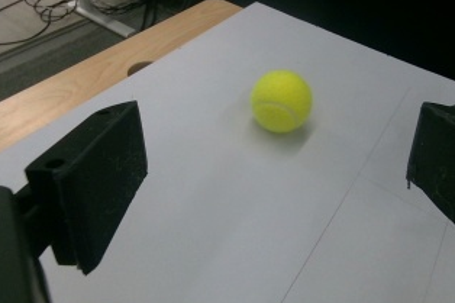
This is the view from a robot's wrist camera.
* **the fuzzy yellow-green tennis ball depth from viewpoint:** 12.3 in
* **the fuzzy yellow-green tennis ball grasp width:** 2.4 in
